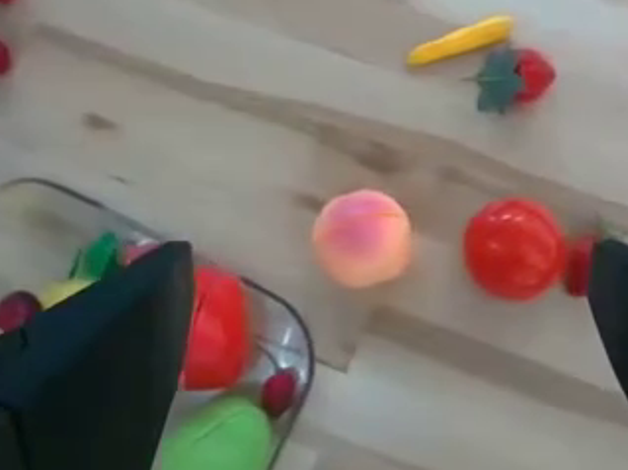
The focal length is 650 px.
Jaw opening for the red ball seen at (512, 249), in centimetres? -> Just about 5.1cm.
How far off is the strawberry seen at (526, 70) from whoever took this picture, in centimetres? -> Estimated at 35.9cm.
Say the depth of the red ball seen at (512, 249). (in centimetres) -> Approximately 33.3cm.
